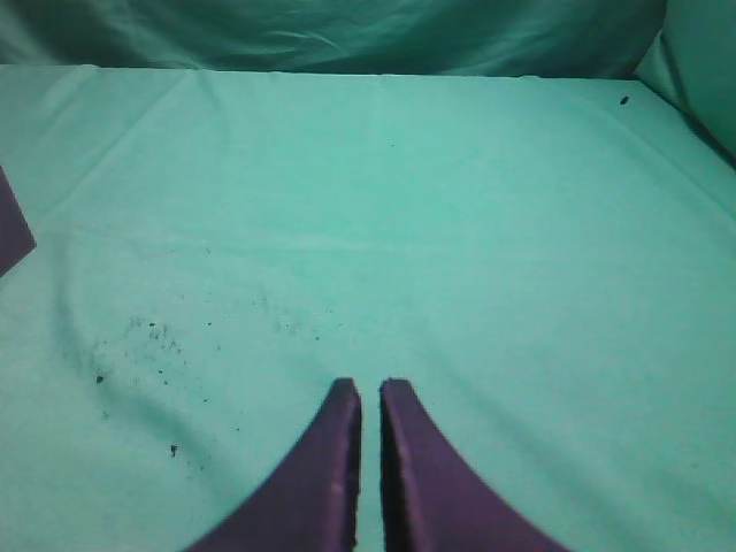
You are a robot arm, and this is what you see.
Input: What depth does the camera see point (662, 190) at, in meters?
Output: 0.445 meters
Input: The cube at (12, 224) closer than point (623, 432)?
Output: no
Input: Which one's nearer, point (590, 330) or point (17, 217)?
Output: point (590, 330)
